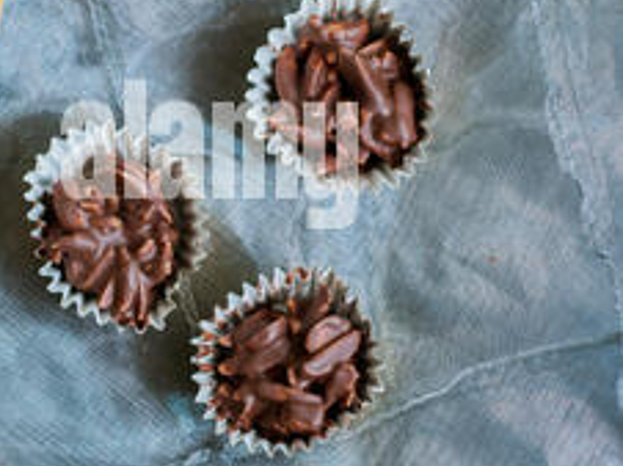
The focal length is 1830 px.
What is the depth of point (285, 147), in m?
0.406
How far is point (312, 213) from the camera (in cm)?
41.6
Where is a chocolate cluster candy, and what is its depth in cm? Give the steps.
Pixel: (114, 241)
Edges: (92, 183), (144, 326)
Size in pixels = √((144 - 92)² + (326 - 183)²) = 152 px
True size ≈ 3.3 cm
Depth = focal length · true size / size in pixels = 1830 · 3.3 / 152 = 39.7 cm
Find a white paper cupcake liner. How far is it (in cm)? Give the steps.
Pixel: (73, 166)
Edges: (67, 130), (175, 307)
Size in pixels = √((175 - 67)² + (307 - 130)²) = 207 px
True size ≈ 4.6 cm
Depth = focal length · true size / size in pixels = 1830 · 4.6 / 207 = 40.7 cm
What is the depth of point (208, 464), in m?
0.409
